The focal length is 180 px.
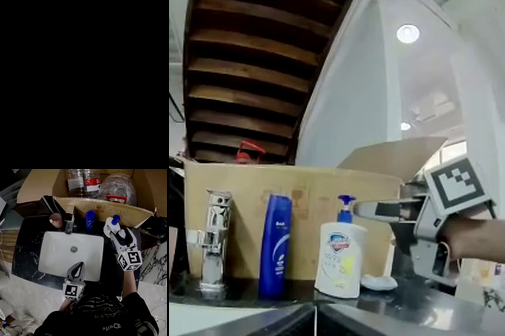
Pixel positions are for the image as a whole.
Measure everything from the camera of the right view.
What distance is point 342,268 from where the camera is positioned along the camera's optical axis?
0.298 meters

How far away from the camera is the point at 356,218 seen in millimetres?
421

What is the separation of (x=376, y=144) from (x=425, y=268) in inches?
30.49

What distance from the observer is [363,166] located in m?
0.799

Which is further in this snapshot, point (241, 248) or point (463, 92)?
point (463, 92)

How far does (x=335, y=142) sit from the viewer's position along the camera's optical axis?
1440 millimetres

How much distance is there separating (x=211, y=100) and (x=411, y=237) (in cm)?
214.7

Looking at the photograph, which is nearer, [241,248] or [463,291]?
[241,248]

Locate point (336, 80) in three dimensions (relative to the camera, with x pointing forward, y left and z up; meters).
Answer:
(1.733, -0.005, 0.843)

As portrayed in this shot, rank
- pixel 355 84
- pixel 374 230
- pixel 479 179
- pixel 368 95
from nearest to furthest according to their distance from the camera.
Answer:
1. pixel 479 179
2. pixel 374 230
3. pixel 368 95
4. pixel 355 84

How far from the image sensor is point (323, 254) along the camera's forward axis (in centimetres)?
32.0

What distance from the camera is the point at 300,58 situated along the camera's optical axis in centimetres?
163.9

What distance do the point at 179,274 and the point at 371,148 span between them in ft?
2.992

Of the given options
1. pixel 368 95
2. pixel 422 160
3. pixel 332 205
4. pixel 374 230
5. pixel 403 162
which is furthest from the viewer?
pixel 368 95

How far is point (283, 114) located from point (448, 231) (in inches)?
80.48

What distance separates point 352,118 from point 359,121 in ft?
0.382

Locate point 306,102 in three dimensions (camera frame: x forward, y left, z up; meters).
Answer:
(1.953, 0.314, 0.709)

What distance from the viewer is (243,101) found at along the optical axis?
1.757 meters

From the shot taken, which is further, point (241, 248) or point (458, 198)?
point (241, 248)

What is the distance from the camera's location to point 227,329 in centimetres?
5.0

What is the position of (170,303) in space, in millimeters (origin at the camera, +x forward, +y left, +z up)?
(154, 256, -192)

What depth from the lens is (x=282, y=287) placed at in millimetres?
272

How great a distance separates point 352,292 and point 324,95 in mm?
1989
